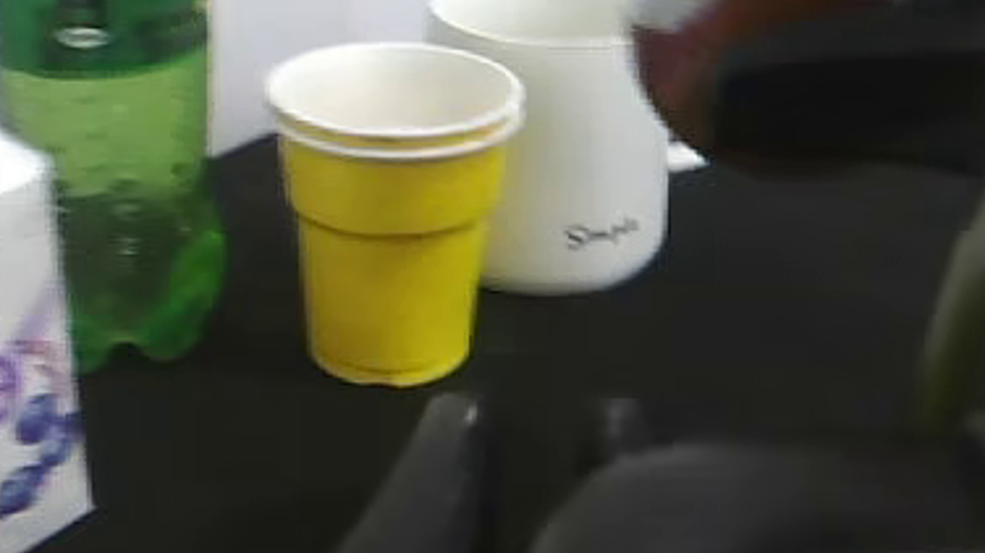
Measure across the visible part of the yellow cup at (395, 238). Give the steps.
Real size ≈ 10.3 cm
Edge pixels: (395, 45), (395, 383)
Size in pixels = 383 − 45 = 338 px
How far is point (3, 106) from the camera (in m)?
0.350
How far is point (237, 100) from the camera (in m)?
0.533
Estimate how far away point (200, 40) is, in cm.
36.0
